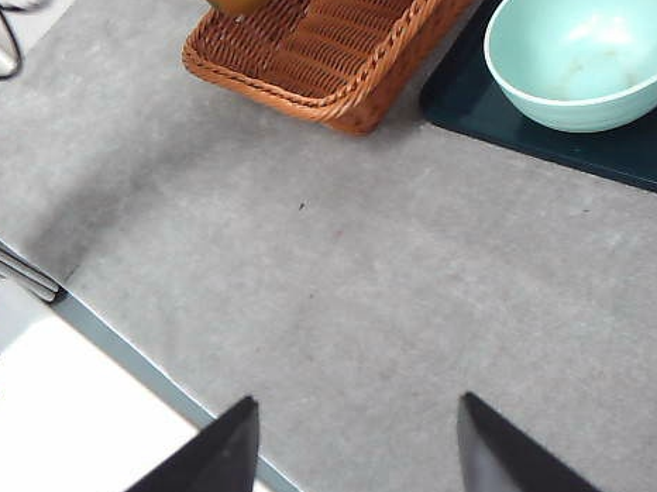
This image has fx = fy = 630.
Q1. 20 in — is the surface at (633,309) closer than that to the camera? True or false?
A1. True.

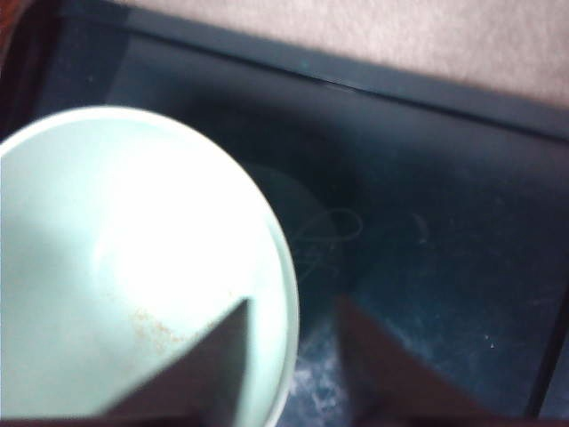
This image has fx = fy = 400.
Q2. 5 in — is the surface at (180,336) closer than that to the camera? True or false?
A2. False.

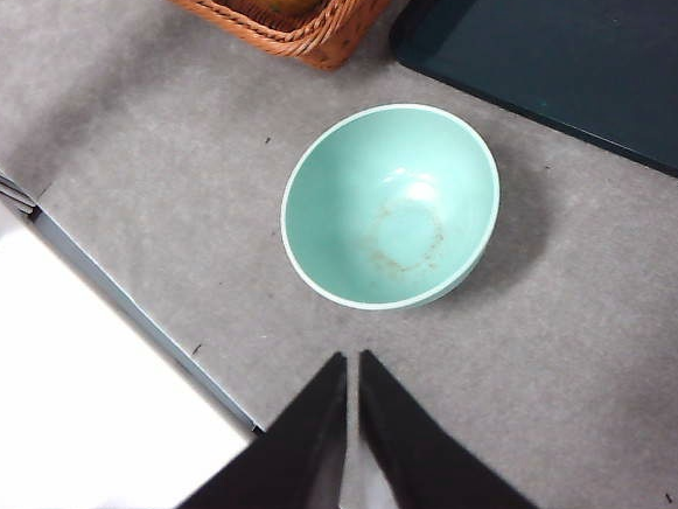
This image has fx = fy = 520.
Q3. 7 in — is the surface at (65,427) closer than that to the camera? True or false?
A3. False.

